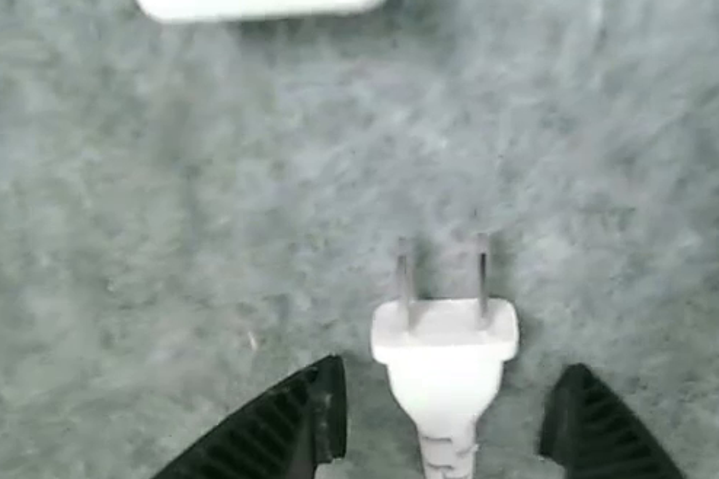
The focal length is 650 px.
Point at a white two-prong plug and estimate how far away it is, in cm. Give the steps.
Position in the image: (444, 350)
Endpoints: (390, 385), (518, 333)
Apparent size = √((518 - 390)² + (385 - 333)²) = 138 px
Actual size ≈ 2.4 cm
Depth = focal length × actual size / apparent size = 650 × 2.4 / 138 = 11.3 cm
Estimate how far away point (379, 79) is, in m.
0.100
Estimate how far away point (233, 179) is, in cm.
10.8
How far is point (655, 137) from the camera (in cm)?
10.3
